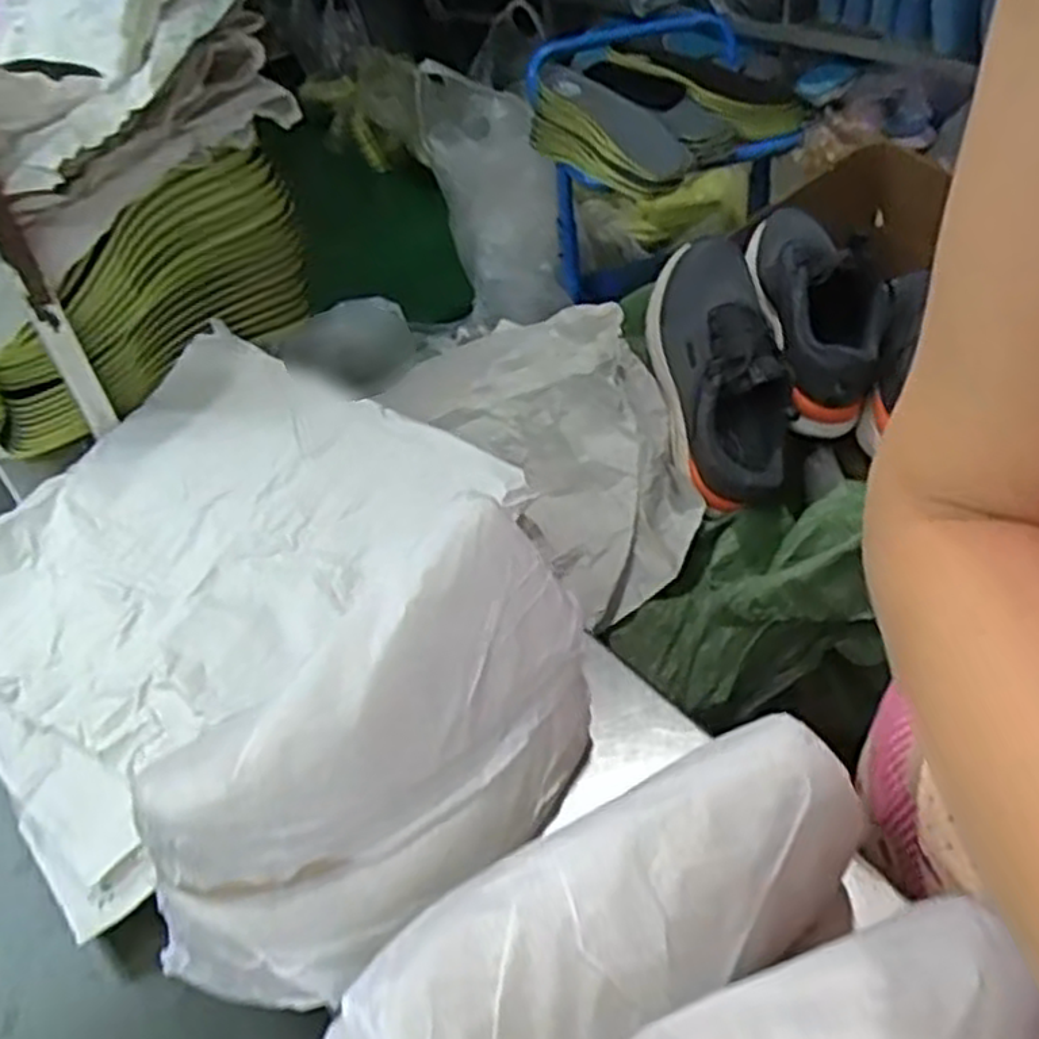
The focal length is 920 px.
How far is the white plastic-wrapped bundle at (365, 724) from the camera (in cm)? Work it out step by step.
Opposite edges: (161, 957), (572, 601)
Real size across the line of sight ≈ 25.3 cm
Size in the image = √((572 − 161)² + (957 − 601)²) = 544 px
Depth = focal length × real size / size in the image = 920 × 25.3 / 544 = 42.8 cm
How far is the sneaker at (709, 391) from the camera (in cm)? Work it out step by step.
Opposite edges: (687, 245), (756, 504)
Real size across the line of sight ≈ 27.9 cm
Size in the image = √((756 − 687)² + (504 − 245)²) = 268 px
Depth = focal length × real size / size in the image = 920 × 27.9 / 268 = 95.8 cm
